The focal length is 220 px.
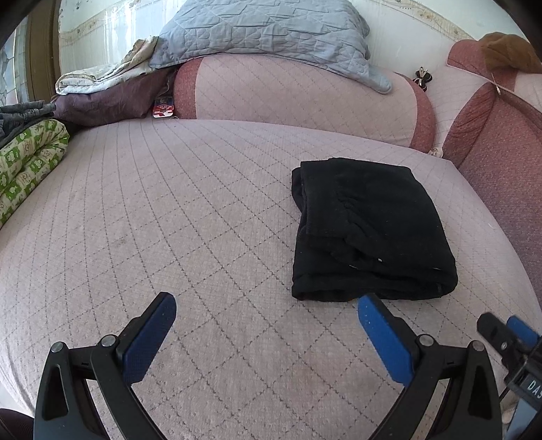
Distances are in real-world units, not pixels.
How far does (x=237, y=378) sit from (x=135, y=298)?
4.60 inches

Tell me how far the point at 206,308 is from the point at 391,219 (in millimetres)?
196

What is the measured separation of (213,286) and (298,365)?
0.332 feet

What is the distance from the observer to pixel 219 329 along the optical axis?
154 mm

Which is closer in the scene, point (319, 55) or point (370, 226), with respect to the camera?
point (370, 226)

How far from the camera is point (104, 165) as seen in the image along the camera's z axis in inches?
12.85

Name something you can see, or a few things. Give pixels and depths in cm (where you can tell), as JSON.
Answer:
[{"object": "black pants", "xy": [367, 230], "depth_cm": 17.8}, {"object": "long pink bolster", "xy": [297, 97], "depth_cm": 50.0}, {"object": "pink quilted bed", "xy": [164, 212], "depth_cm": 24.7}, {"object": "red padded headboard", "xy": [500, 142]}, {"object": "grey quilt", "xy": [265, 30]}]

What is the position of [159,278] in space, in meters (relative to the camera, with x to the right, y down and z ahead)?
(-0.106, 0.055, 0.182)

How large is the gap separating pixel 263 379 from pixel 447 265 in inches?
8.05

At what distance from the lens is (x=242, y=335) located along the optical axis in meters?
0.15

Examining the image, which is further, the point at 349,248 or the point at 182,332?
the point at 349,248

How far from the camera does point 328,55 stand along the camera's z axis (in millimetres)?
415

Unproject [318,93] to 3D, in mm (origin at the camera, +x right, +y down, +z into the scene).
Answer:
(125, -333, 488)

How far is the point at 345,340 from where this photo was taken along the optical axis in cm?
15.4

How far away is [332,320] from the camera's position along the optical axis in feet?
0.55

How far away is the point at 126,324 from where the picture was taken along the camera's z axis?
0.466 ft

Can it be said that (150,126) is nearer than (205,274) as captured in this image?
No

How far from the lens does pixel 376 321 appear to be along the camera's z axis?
3.34 inches
